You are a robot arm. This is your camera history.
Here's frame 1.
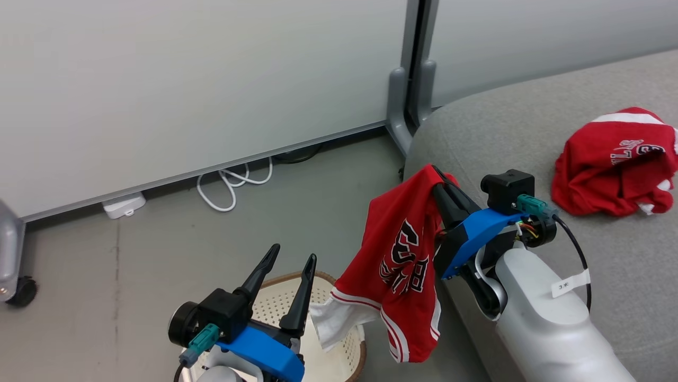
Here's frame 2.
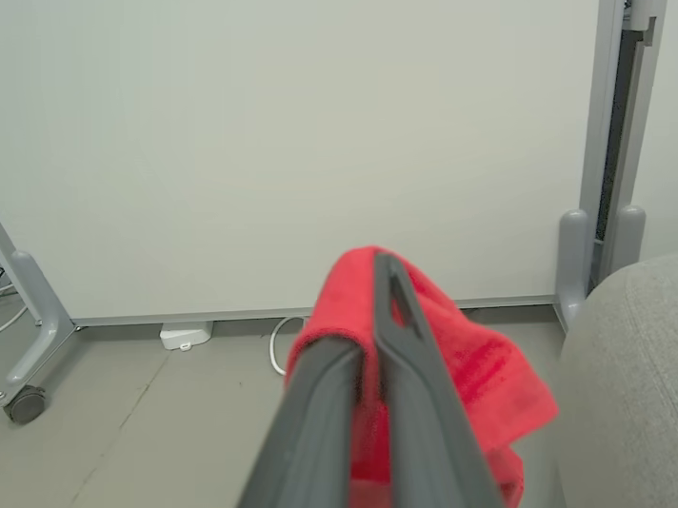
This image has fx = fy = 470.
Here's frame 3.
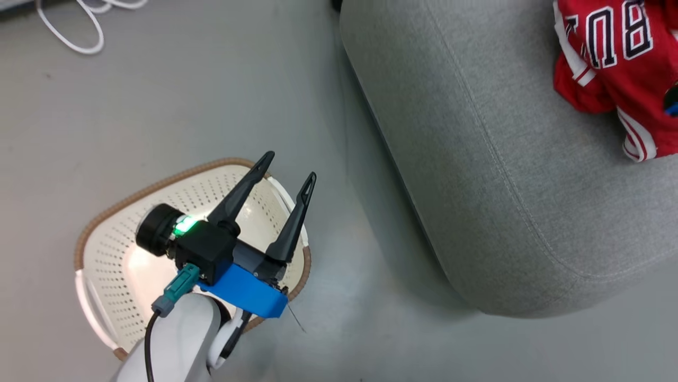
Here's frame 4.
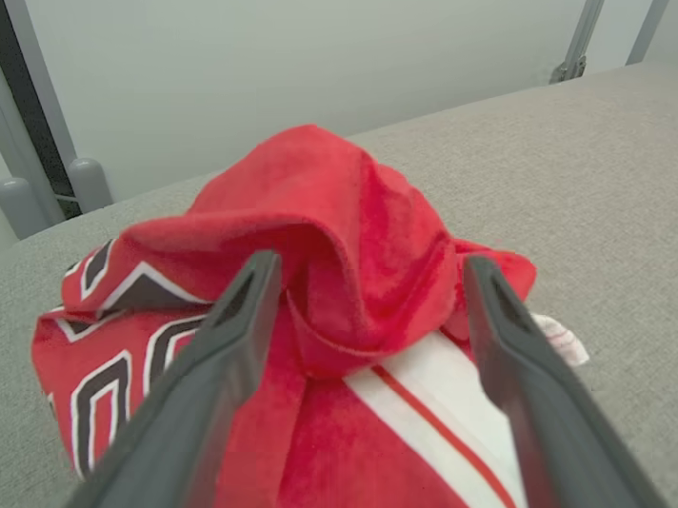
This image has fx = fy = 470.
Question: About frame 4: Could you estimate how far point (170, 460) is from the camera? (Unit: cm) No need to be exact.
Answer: 6 cm.

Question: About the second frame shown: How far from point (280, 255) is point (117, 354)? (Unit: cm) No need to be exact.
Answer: 43 cm.

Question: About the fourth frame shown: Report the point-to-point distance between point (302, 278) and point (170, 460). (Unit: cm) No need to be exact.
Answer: 7 cm.

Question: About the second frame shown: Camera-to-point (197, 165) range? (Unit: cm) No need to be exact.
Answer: 72 cm.

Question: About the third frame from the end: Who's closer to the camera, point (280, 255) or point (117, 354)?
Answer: Point (280, 255).

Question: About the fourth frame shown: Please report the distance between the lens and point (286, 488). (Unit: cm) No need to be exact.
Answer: 12 cm.

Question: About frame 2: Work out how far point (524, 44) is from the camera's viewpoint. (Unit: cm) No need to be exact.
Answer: 55 cm.

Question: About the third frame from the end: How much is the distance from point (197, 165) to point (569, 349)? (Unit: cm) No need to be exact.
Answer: 57 cm.

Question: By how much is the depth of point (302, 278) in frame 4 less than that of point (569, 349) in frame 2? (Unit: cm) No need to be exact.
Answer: 32 cm.

